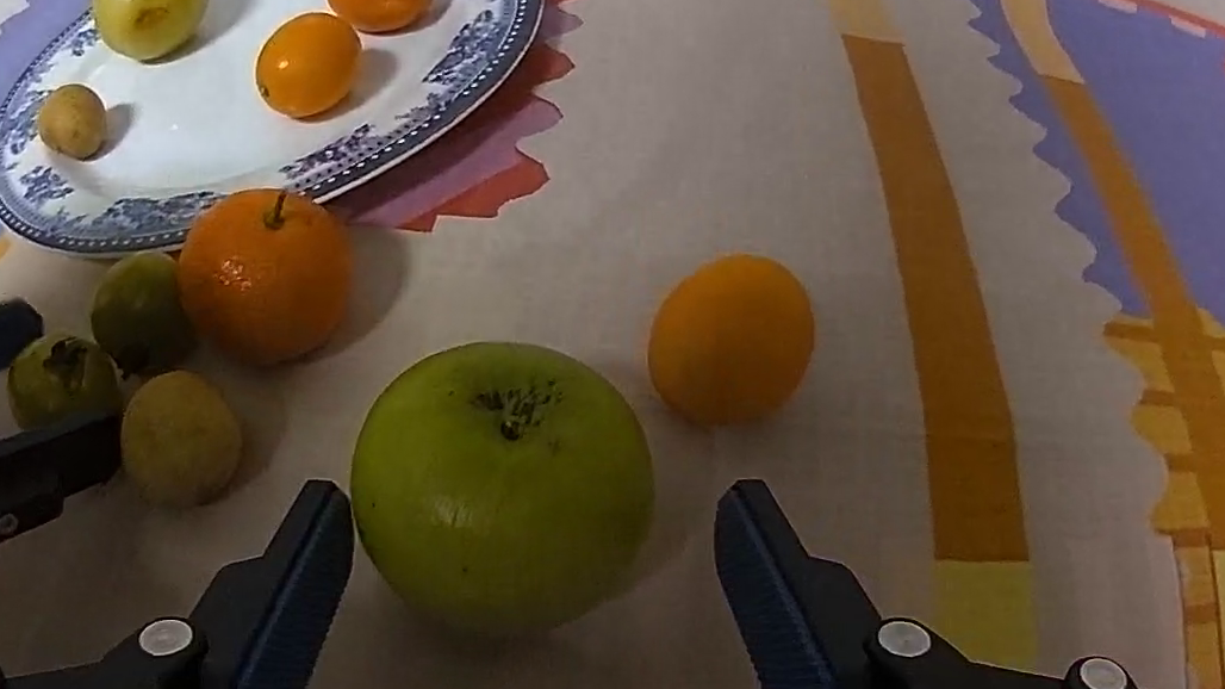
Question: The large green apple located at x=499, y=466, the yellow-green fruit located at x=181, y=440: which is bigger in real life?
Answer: The large green apple.

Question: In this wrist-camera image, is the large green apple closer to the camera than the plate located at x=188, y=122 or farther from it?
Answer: Closer.

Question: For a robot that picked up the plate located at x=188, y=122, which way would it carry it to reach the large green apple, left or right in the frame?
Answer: Right.

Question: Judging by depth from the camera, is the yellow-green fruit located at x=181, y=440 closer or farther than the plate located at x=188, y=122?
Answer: Closer.

